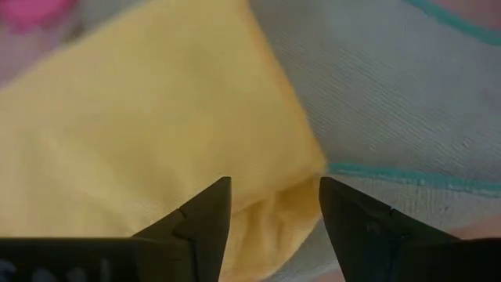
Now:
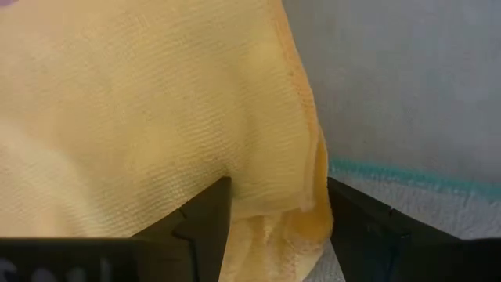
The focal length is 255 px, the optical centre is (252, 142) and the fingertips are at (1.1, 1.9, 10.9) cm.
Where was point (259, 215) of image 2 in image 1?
[260, 200]
